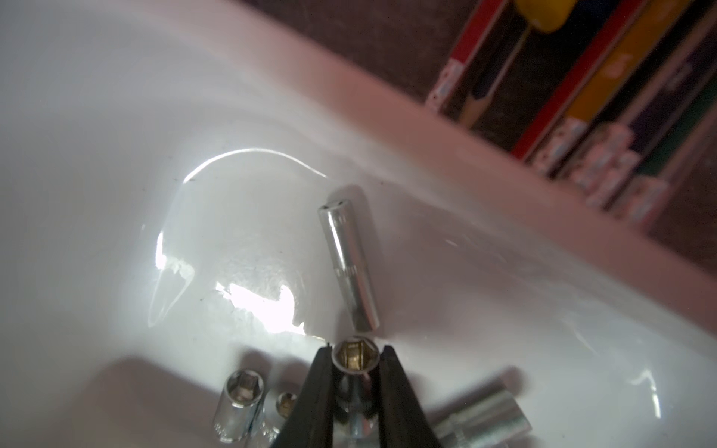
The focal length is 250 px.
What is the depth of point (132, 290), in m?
0.093
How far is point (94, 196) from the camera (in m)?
0.087
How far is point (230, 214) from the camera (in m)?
0.089
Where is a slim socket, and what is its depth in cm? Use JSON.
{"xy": [349, 268], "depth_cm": 9.1}
